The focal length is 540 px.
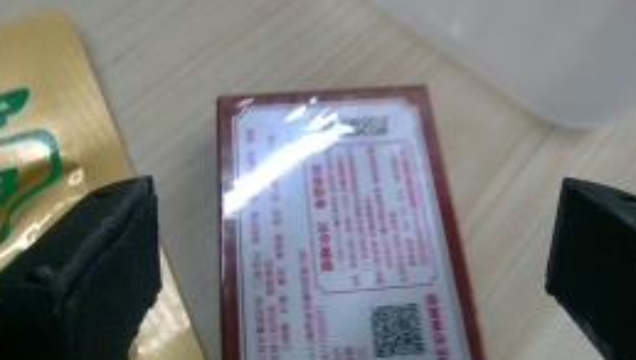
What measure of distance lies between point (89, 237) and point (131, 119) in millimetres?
104

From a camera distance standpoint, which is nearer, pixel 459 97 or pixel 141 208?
pixel 141 208

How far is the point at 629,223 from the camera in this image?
0.079 m

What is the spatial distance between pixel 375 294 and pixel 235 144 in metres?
0.052

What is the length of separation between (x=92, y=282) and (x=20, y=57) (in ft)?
0.438

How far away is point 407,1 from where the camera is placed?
170 millimetres

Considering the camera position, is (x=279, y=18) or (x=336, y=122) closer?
(x=336, y=122)

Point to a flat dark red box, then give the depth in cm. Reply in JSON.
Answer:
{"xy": [353, 287], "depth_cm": 12.6}

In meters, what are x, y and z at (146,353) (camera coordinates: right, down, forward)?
(-0.044, 0.045, 0.138)

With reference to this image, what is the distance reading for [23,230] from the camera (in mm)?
150

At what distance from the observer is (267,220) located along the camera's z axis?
5.18 inches

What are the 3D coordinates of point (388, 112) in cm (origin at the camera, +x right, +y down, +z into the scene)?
(1.9, -1.8, 14.5)

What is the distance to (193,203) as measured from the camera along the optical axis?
15.9 cm

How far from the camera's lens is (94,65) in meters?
0.179

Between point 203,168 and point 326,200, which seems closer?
point 326,200

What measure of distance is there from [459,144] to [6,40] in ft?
0.497

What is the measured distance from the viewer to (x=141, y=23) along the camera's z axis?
18.6 cm

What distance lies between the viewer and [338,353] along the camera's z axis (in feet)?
0.393
